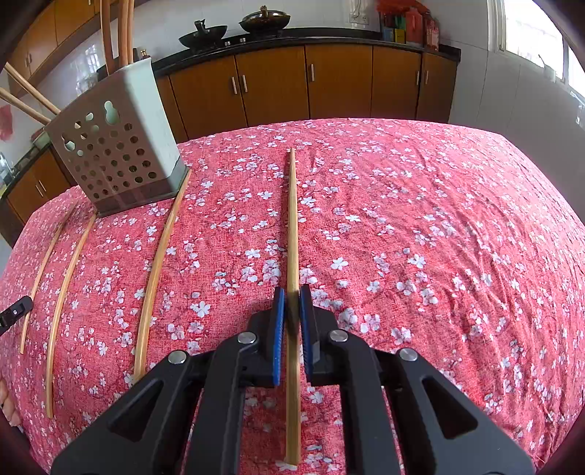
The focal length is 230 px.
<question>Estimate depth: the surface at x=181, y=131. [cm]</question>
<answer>The depth is 116.6 centimeters.</answer>
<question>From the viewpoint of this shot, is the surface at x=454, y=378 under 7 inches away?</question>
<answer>yes</answer>
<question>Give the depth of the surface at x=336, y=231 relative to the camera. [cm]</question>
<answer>Roughly 16.6 centimeters.</answer>
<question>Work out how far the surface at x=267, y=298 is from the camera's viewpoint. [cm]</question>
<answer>I'd estimate 13.4 centimeters.</answer>
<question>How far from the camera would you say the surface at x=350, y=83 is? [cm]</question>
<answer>Maybe 111.6 centimeters.</answer>
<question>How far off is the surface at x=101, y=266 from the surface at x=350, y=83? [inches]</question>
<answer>Looks like 57.8 inches.</answer>
